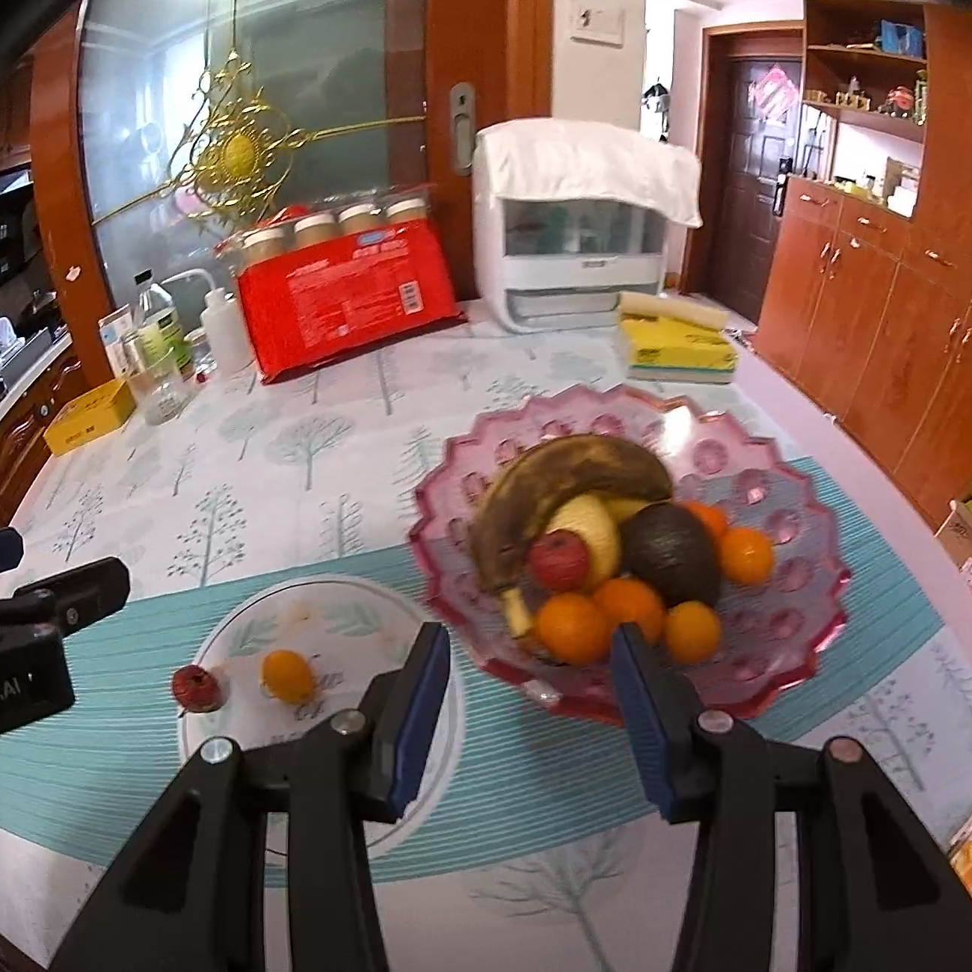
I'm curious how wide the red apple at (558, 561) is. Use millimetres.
Something like 31 mm.
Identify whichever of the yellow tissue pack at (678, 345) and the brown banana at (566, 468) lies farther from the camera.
The yellow tissue pack is the more distant one.
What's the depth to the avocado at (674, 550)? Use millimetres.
249 mm or so.
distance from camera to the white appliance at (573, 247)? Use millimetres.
521 mm or so.
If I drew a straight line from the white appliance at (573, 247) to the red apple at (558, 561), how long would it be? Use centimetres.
Best guess: 47.7 cm.
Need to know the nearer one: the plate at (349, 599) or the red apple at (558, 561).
The red apple.
